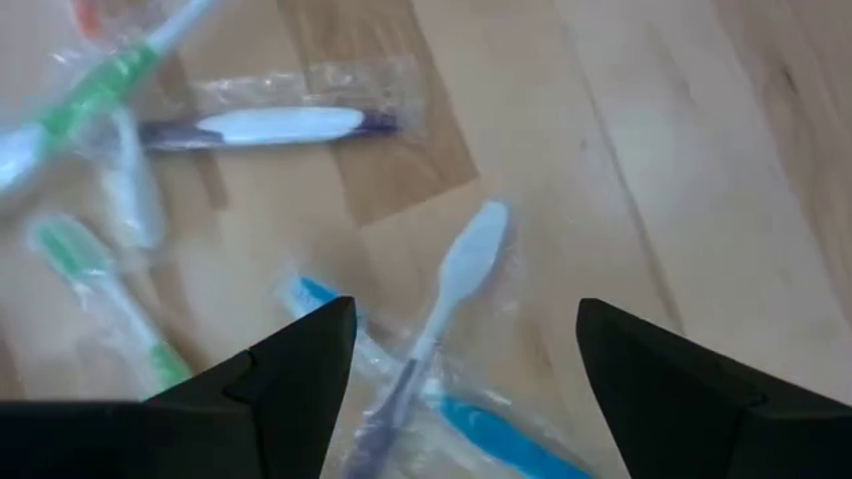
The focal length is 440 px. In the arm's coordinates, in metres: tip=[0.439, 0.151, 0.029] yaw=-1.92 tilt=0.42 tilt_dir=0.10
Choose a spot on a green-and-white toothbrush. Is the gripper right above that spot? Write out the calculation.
Green-and-white toothbrush: pixel (43, 137)
Where the gripper would land: (477, 297)
Error right in the picture: about -0.157 m
Error up in the picture: about 0.057 m
Picture right, in the arm's axes = (cos(yaw), sin(yaw)) = (cos(-1.92), sin(-1.92)) = (-0.342, -0.940)
Picture up, in the arm's axes = (-sin(yaw), cos(yaw)) = (0.940, -0.342)
Move = error right * picture right + error up * picture up = -0.157 * (-0.342, -0.940) + 0.057 * (0.940, -0.342) = (0.107, 0.128) m
Goal = tip + move = (0.439, 0.151) + (0.107, 0.128) = (0.546, 0.279) m
Length of the move = sqrt(0.107^2 + 0.128^2) = 0.167 m
Lined up (within 0.02 m)? 0.167 >= 0.02, so no
